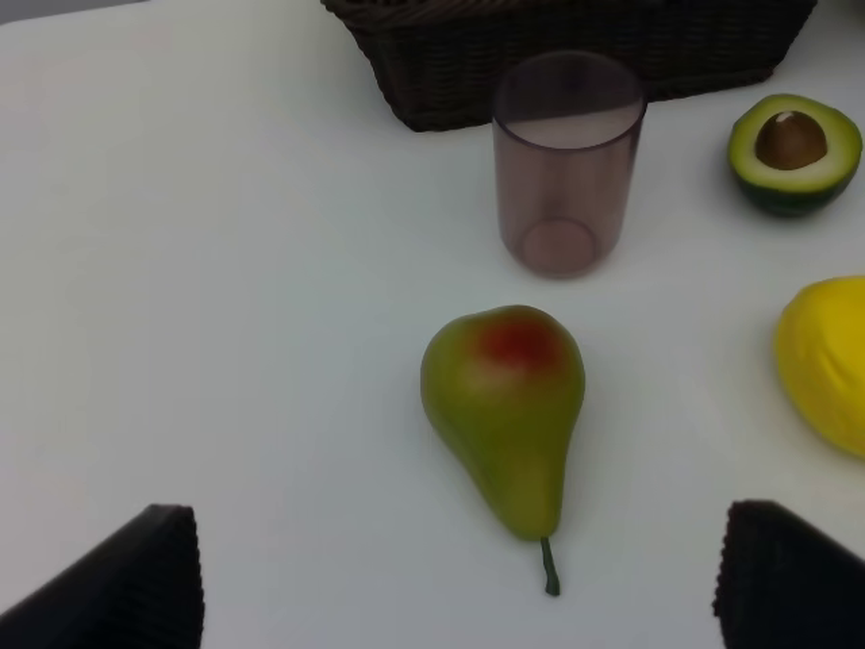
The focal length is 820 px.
So how far away from us is the avocado in this picture (centimetres)? A rough figure will do. Answer in a sentence. -> From the lens, the avocado is about 42 cm away.
Give me the longest visible dimension of the cup. [centimetres] A rough figure will do. Answer in a sentence. -> Physically, the cup is about 11 cm in length.
I need the width of the cup. [centimetres] A rough figure will do. Answer in a sentence. -> The true width of the cup is 6 cm.
Given the cup and the pear, return the one farther from the camera. Answer in a sentence. -> Between the cup and the pear, the greater distance from the camera belongs to the cup.
Using depth, how far is the pear @ (x=503, y=375) from the lemon @ (x=821, y=325) (centimetres)? A rough figure will do. Answer in a sentence. -> As the crow flies, the pear @ (x=503, y=375) to the lemon @ (x=821, y=325) is 14 cm.
